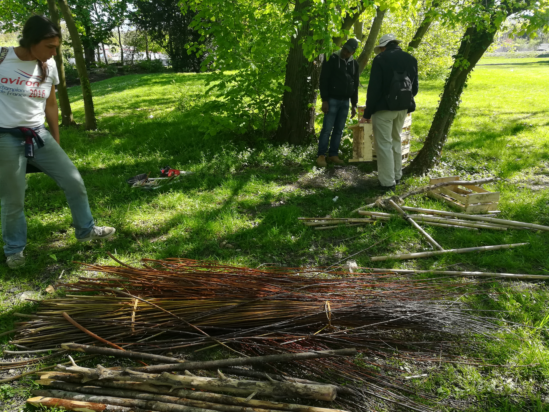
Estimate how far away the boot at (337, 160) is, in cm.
623.1
